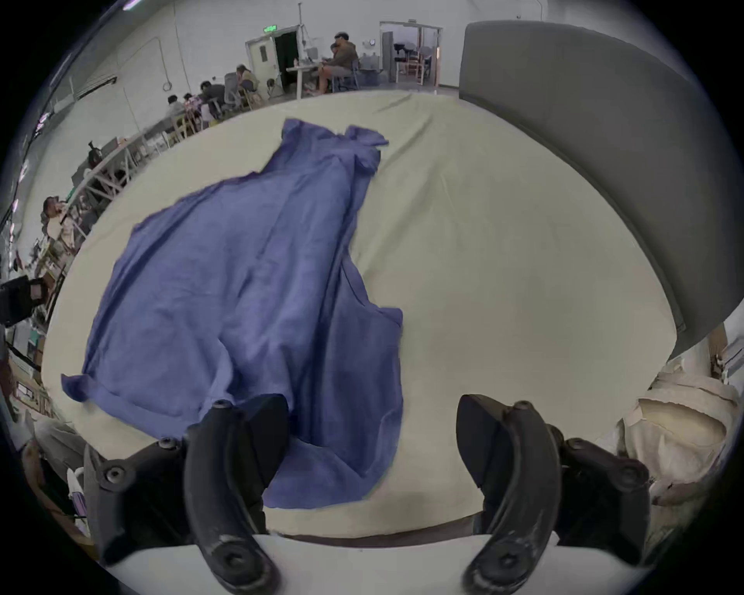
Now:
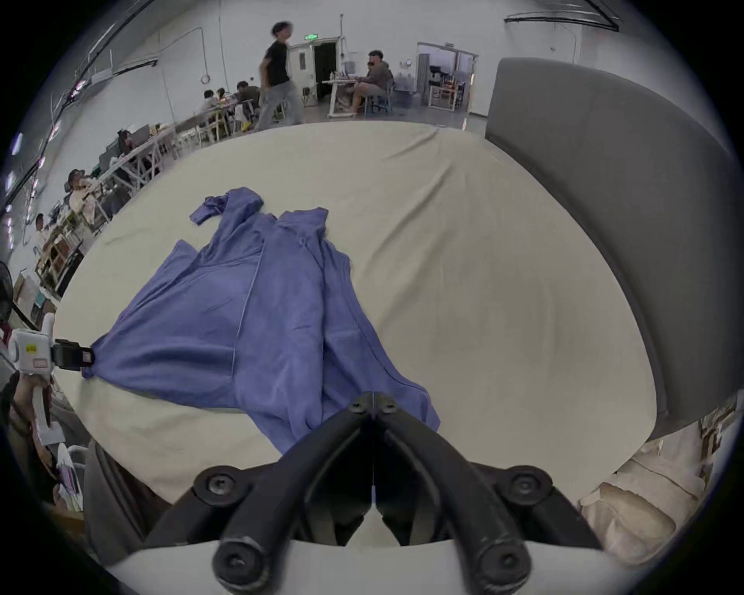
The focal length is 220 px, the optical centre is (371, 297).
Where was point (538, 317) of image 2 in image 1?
[544, 224]
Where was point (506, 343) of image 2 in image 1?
[521, 244]
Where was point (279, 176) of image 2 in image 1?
[260, 142]
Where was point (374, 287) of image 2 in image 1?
[377, 203]
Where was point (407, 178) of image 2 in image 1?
[390, 127]
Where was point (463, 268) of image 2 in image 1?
[462, 185]
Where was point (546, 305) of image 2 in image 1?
[548, 216]
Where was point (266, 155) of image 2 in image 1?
[243, 132]
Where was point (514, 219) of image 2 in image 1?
[500, 153]
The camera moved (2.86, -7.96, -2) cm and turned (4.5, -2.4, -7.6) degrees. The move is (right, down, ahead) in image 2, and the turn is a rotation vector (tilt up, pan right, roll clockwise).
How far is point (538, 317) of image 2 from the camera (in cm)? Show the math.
In image 1: (544, 224)
Lens distortion: too large to triangulate
Estimated depth ≈ 25.7 cm
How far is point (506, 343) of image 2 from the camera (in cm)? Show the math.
In image 1: (521, 244)
Lens distortion: too large to triangulate
Estimated depth ≈ 23.7 cm
